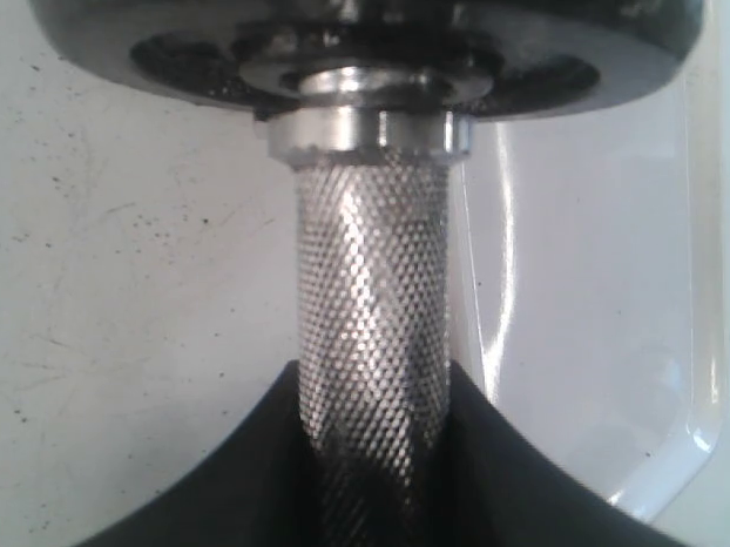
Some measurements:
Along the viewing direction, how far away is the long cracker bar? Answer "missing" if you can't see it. missing
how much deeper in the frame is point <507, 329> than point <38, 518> 9.0 centimetres.
